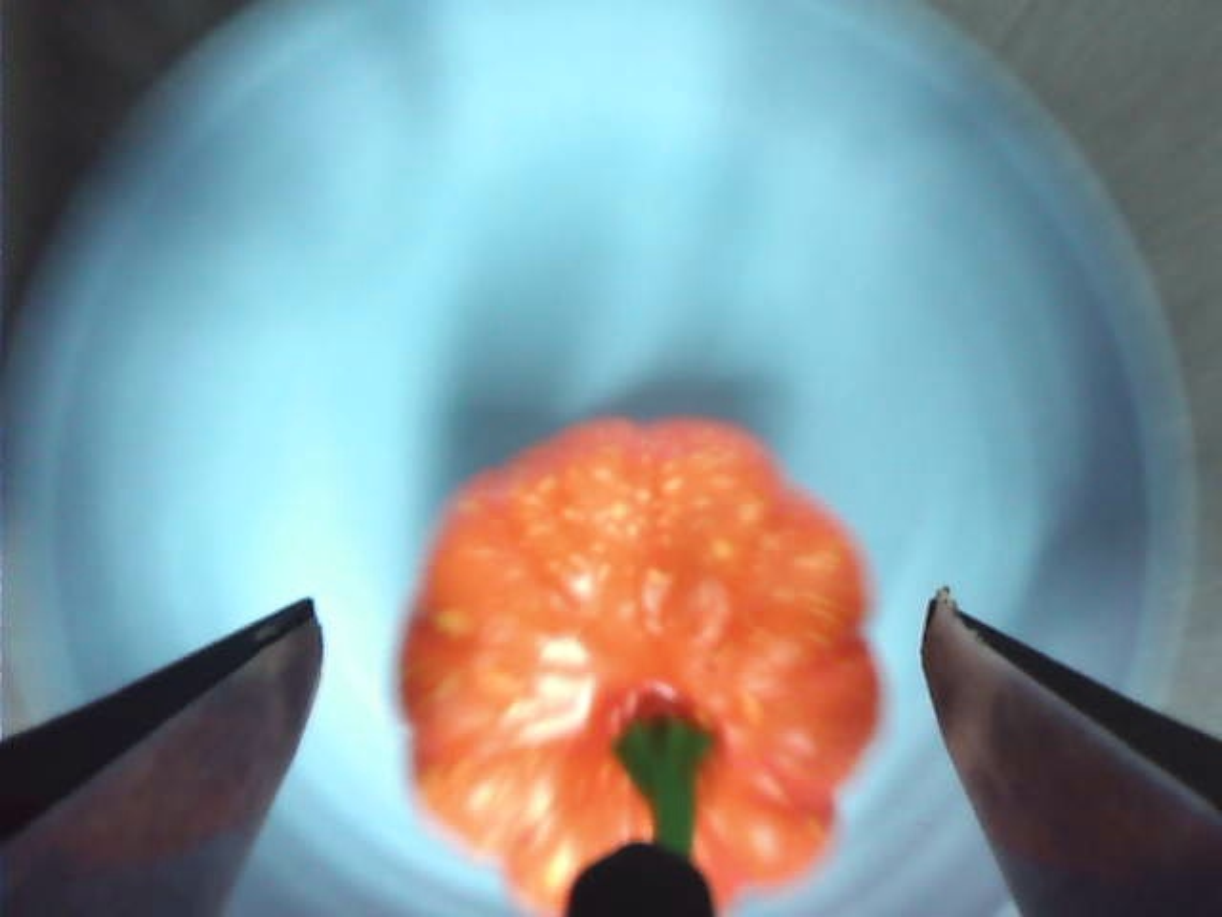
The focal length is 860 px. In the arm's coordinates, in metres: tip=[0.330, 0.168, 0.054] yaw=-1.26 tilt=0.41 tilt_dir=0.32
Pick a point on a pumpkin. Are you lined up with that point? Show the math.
Pumpkin: at (640, 652)
Going straight down, the gripper lands at: (625, 622)
Offset right in the image ≈ 0.002 m
Offset up in the image ≈ -0.003 m
Image right, in the arm's axes = (cos(yaw), sin(yaw)) = (cos(-1.26), sin(-1.26)) = (0.306, -0.952)
Image up, in the arm's axes = (-sin(yaw), cos(yaw)) = (0.952, 0.306)
Move = offset right × image right + offset up × image up = 0.002 × (0.306, -0.952) + (-0.003) × (0.952, 0.306) = (-0.002, -0.003) m
Goal = tip + move = (0.330, 0.168) + (-0.002, -0.003) = (0.328, 0.165) m
Distance to move = √((-0.002)² + (-0.003)²) = 0.004 m
Lined up (within 0.02 m)? 0.004 < 0.02, so yes
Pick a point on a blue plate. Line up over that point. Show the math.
Blue plate: at (573, 249)
Going straight down, the gripper lands at: (625, 622)
Offset right in the image ≈ -0.012 m
Offset up in the image ≈ 0.071 m
Image right, in the arm's axes = (cos(yaw), sin(yaw)) = (cos(-1.26), sin(-1.26)) = (0.306, -0.952)
Image up, in the arm's axes = (-sin(yaw), cos(yaw)) = (0.952, 0.306)
Move = offset right × image right + offset up × image up = -0.012 × (0.306, -0.952) + 0.071 × (0.952, 0.306) = (0.064, 0.033) m
Goal = tip + move = (0.330, 0.168) + (0.064, 0.033) = (0.394, 0.201) m
Distance to move = √(0.064² + 0.033²) = 0.072 m
Already lined up (within 0.02 m)? 0.072 ≥ 0.02, so no
